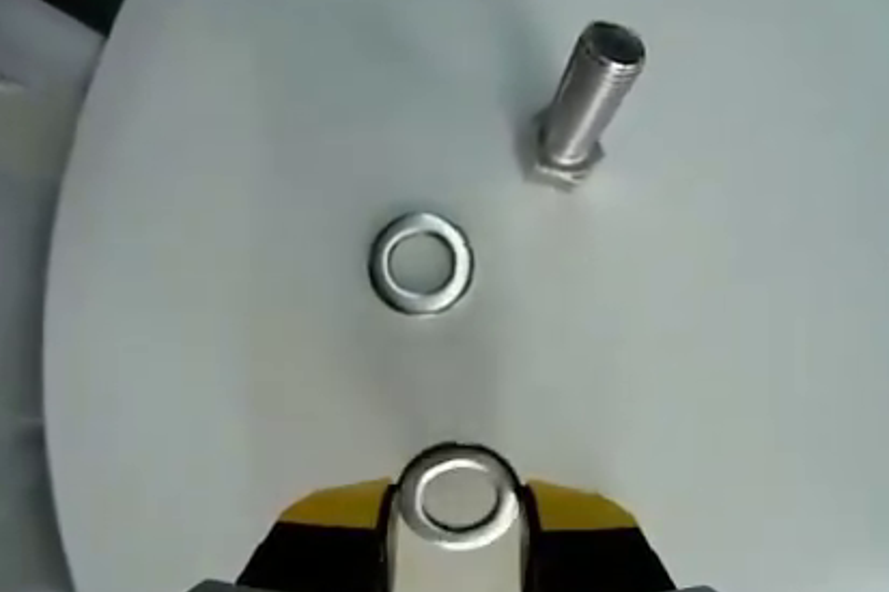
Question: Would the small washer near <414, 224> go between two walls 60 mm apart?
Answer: yes

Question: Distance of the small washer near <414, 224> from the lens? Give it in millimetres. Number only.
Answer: 156

